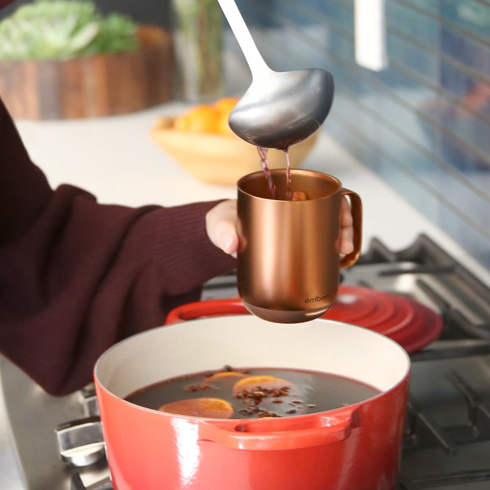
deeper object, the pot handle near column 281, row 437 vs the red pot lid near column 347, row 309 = The red pot lid.
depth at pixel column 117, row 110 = 7.7 ft.
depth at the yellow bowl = 5.9 ft.
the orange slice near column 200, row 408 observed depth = 3.4 ft.
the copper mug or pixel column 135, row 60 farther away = Pixel column 135, row 60.
